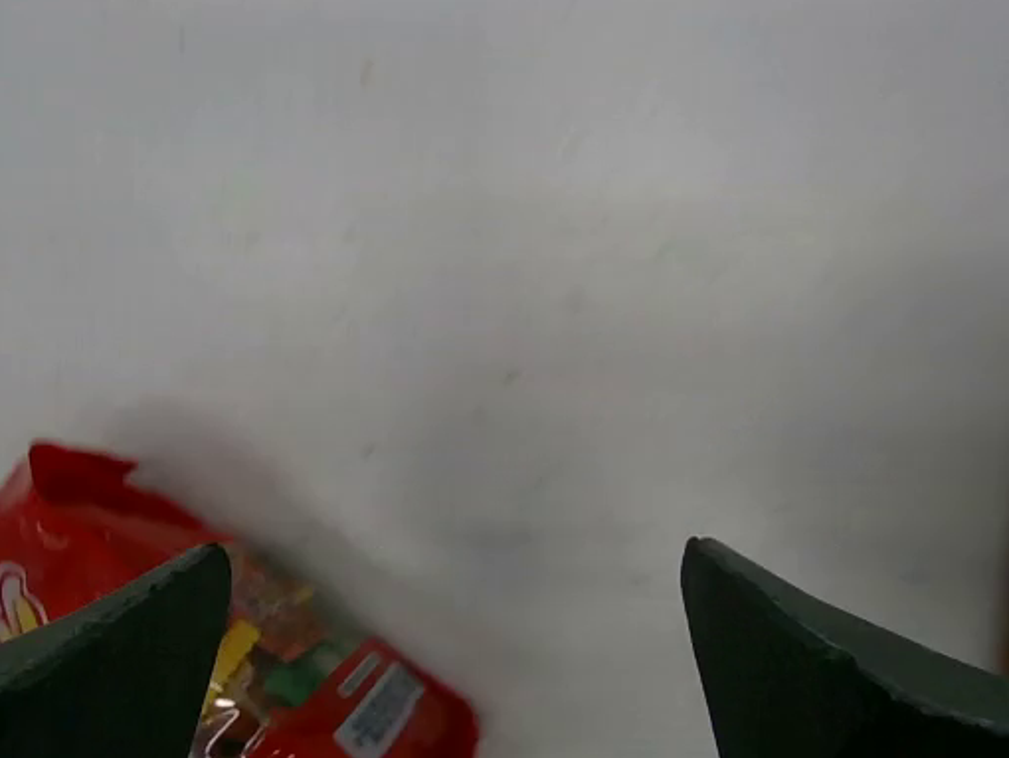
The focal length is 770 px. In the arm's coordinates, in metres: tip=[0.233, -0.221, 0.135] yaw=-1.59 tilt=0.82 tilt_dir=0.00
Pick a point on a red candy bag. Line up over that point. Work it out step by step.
Red candy bag: pixel (339, 739)
Going straight down, the gripper lands at: (476, 494)
Offset right in the image ≈ -0.036 m
Offset up in the image ≈ -0.062 m
Image right, in the arm's axes = (cos(yaw), sin(yaw)) = (cos(-1.59), sin(-1.59)) = (-0.019, -1.000)
Image up, in the arm's axes = (-sin(yaw), cos(yaw)) = (1.000, -0.019)
Move = offset right · image right + offset up · image up = -0.036 · (-0.019, -1.000) + (-0.062) · (1.000, -0.019) = (-0.061, 0.037) m
New position = tip + move = (0.233, -0.221) + (-0.061, 0.037) = (0.172, -0.184) m
Length of the move = √((-0.061)² + 0.037²) = 0.071 m
Lined up to begin with (within 0.02 m)? 0.071 ≥ 0.02, so no
